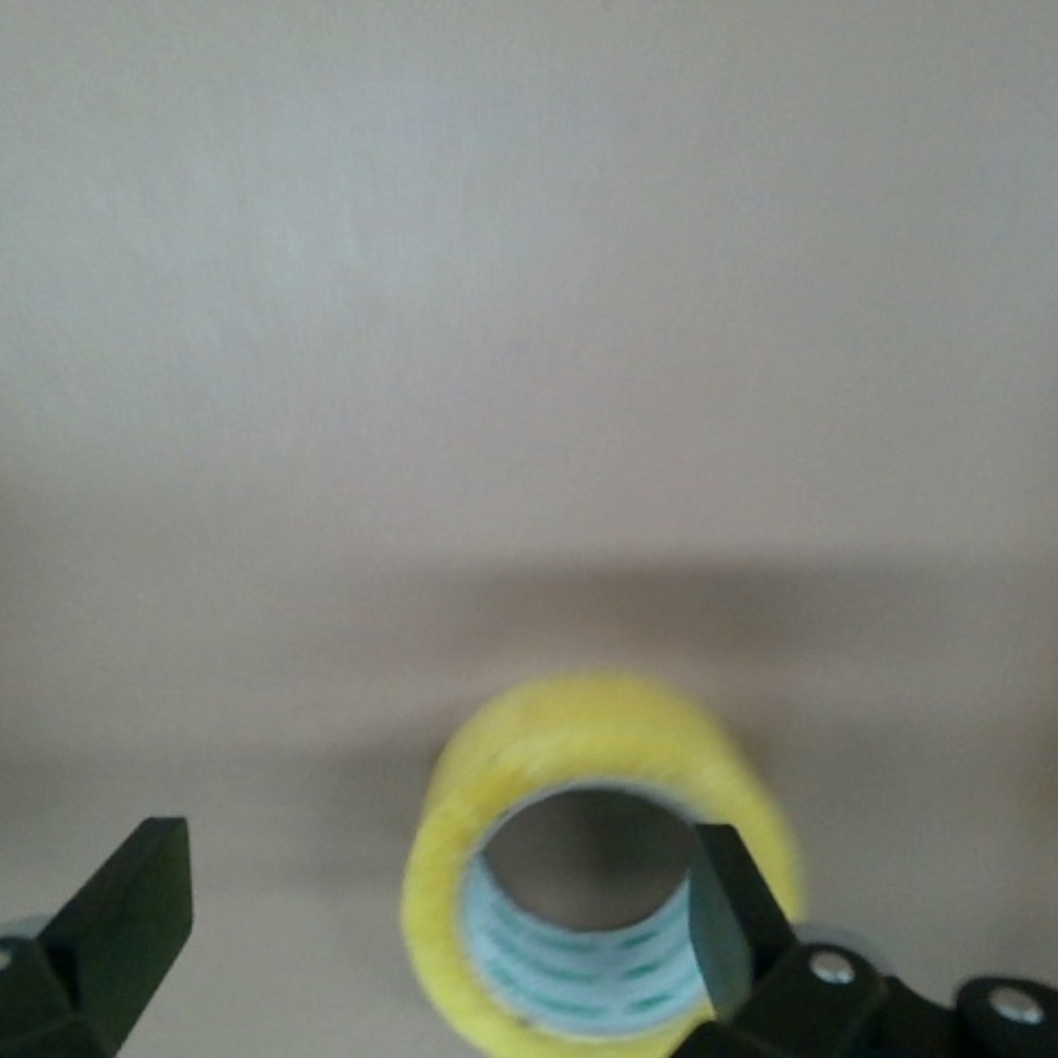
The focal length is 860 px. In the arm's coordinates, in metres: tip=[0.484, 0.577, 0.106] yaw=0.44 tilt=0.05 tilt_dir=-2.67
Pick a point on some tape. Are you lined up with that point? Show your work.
Tape: at (527, 986)
Where the gripper would land: (485, 675)
Error right in the picture ≈ 0.013 m
Error up in the picture ≈ -0.073 m
Picture right, in the arm's axes = (cos(yaw), sin(yaw)) = (cos(0.44), sin(0.44)) = (0.905, 0.426)
Picture up, in the arm's axes = (-sin(yaw), cos(yaw)) = (-0.426, 0.905)
Move = error right * picture right + error up * picture up = 0.013 * (0.905, 0.426) + (-0.073) * (-0.426, 0.905) = (0.043, -0.061) m
Goal = tip + move = (0.484, 0.577) + (0.043, -0.061) = (0.527, 0.516) m
Length of the move = sqrt(0.043^2 + (-0.061)^2) = 0.075 m
Lined up (within 0.02 m)? 0.075 >= 0.02, so no
